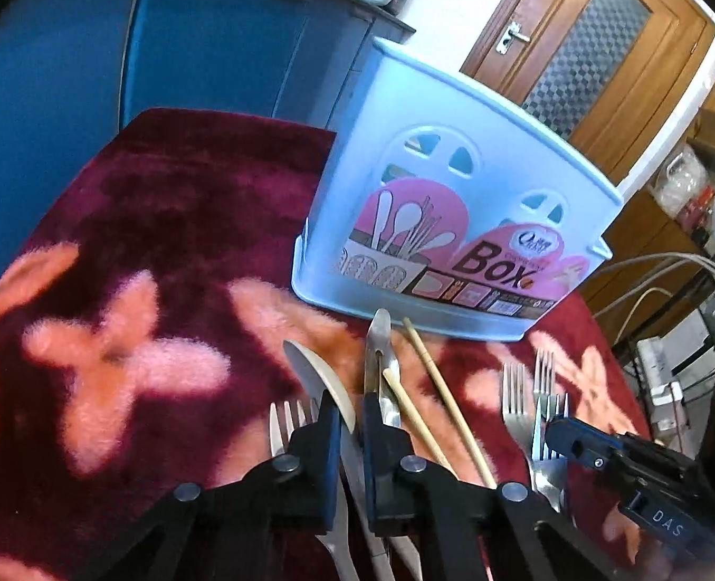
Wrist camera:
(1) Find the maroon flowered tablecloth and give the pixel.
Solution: (108,241)
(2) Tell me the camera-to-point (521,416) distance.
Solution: 0.177 metres
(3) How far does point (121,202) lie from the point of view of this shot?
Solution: 0.177 metres
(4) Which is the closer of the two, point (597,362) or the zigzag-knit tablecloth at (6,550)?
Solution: not found
